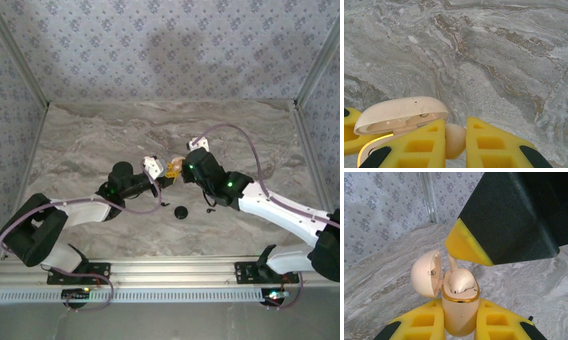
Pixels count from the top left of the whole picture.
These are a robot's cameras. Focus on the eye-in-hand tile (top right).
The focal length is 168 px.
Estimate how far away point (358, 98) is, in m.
0.334
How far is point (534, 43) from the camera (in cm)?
34.7
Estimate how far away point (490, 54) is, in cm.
34.7
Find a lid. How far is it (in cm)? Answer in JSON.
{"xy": [401, 114], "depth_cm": 8.9}
